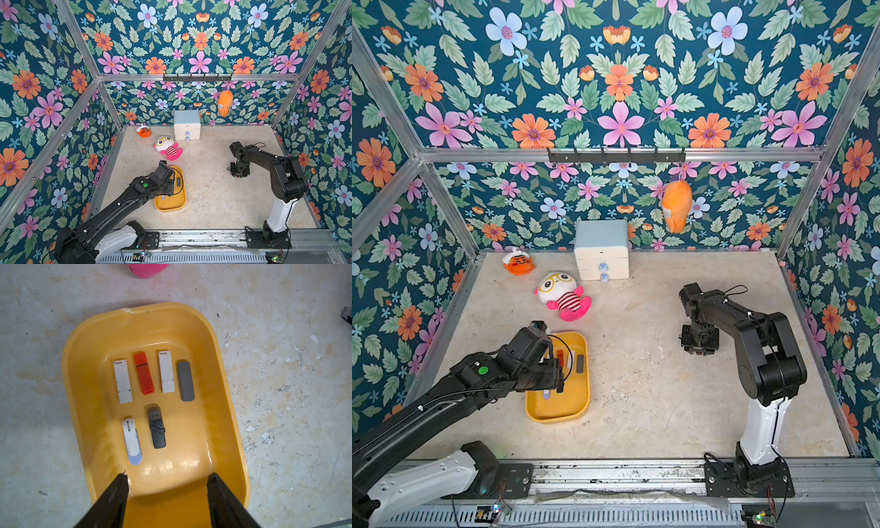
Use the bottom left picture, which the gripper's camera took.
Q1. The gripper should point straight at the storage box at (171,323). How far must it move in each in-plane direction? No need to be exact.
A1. right: 1mm and up: 81mm

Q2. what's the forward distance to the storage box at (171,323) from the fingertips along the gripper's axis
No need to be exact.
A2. 137mm

